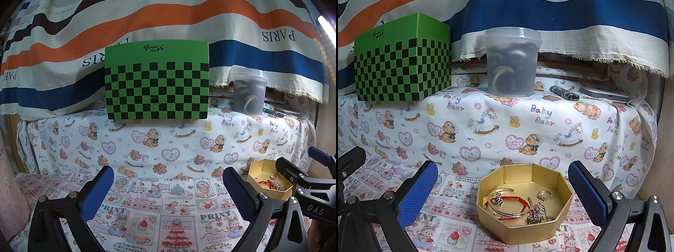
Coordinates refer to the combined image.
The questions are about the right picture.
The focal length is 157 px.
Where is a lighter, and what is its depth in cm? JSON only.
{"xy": [564, 93], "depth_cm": 23.8}
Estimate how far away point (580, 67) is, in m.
0.324
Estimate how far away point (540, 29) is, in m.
0.264
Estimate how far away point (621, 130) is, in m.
0.200
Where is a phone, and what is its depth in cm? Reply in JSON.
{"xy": [605, 95], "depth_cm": 23.7}
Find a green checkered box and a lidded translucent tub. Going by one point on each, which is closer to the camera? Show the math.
Green checkered box: at (403, 60), depth ≈ 18.3 cm
Lidded translucent tub: at (512, 63), depth ≈ 21.6 cm
Depths: 18.3 < 21.6
Answer: green checkered box
